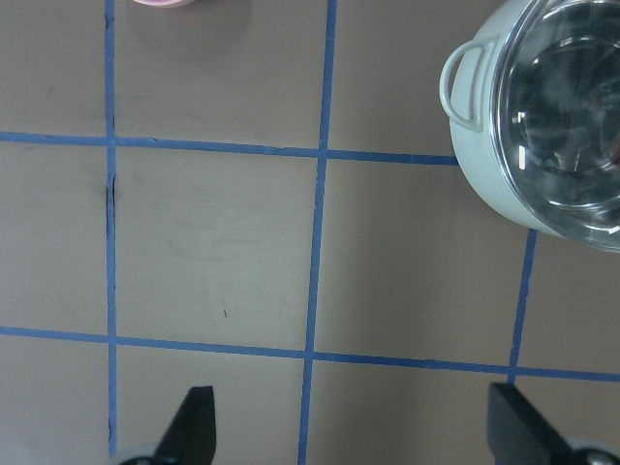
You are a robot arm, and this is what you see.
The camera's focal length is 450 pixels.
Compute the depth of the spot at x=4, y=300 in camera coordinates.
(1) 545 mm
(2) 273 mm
(1) 545 mm
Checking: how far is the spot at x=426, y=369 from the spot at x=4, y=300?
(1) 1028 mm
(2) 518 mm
(2) 518 mm
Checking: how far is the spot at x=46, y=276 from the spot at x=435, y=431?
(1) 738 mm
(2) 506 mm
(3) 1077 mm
(2) 506 mm
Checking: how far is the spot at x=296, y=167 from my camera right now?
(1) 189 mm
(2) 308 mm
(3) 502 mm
(3) 502 mm
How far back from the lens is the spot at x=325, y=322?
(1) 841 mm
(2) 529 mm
(2) 529 mm
